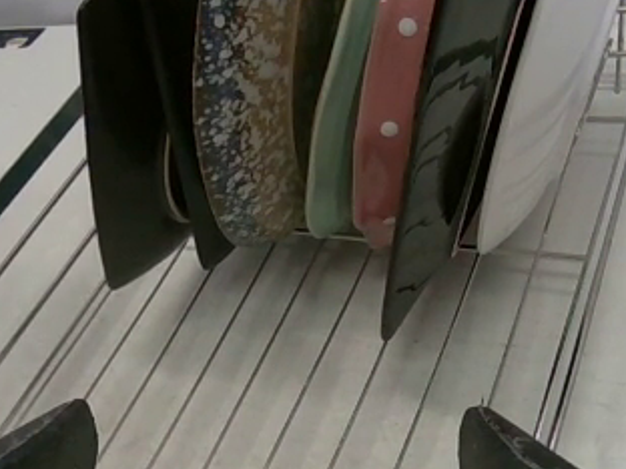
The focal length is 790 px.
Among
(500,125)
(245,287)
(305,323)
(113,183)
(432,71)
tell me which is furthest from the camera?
(245,287)

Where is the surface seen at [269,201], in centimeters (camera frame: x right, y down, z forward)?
(-1.9, -1.4, 35.6)

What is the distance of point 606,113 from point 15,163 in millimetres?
438

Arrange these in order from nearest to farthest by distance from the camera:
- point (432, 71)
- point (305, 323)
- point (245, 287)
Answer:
point (432, 71) → point (305, 323) → point (245, 287)

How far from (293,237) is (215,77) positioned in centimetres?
21.4

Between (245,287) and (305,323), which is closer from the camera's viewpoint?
(305,323)

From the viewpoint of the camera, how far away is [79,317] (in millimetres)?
502

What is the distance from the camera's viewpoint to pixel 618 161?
1.525ft

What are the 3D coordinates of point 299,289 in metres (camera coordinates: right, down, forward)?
(-0.008, 0.033, 0.466)

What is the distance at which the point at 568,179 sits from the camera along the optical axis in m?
0.47

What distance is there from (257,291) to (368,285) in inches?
2.72

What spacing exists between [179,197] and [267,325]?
0.10 meters

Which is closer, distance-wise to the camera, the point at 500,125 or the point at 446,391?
the point at 500,125

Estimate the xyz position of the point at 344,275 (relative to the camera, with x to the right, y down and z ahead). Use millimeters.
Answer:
(18, 25, 466)

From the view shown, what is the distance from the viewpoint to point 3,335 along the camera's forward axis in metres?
0.51

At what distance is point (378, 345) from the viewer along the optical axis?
419mm

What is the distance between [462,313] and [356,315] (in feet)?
0.20

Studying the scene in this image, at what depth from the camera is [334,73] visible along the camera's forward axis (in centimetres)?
32.9

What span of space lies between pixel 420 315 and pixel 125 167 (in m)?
0.17

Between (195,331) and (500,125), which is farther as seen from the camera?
(195,331)

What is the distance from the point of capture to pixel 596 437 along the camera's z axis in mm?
344

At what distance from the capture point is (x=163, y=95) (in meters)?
0.35

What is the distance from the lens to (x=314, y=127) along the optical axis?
0.34m
